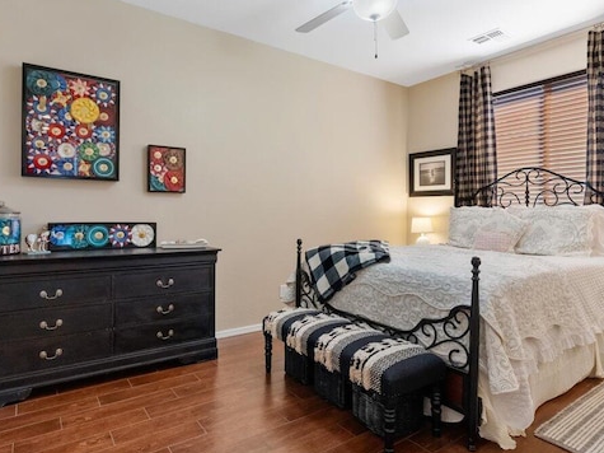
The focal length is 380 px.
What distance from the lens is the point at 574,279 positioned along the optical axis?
103 inches

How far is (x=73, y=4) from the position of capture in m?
2.91

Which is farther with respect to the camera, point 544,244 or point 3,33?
point 544,244

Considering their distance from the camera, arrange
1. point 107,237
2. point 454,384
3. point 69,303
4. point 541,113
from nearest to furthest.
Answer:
point 454,384 → point 69,303 → point 107,237 → point 541,113

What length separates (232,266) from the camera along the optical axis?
381 centimetres

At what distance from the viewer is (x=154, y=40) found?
10.8 ft

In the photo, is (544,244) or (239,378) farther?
(544,244)

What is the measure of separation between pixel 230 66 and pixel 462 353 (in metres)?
3.20

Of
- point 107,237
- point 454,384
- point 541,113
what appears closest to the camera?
point 454,384

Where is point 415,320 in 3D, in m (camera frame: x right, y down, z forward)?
(0.68, 0.56, 2.34)

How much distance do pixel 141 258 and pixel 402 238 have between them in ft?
12.1

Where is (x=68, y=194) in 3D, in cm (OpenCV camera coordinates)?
(-184, -26, 292)

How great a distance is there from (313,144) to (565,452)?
3.42m

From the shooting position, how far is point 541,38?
3.89 m

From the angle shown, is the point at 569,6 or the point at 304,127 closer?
the point at 569,6

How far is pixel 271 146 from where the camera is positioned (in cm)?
407

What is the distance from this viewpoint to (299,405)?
243cm

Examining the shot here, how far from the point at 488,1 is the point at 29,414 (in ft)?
14.6

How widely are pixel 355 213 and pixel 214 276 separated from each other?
7.48 ft

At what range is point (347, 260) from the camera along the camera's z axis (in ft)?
9.15

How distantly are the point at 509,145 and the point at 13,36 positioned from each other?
4804 millimetres

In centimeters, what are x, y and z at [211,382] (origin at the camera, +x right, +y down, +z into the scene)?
(-65, 111, 273)

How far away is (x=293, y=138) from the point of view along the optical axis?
4242 millimetres
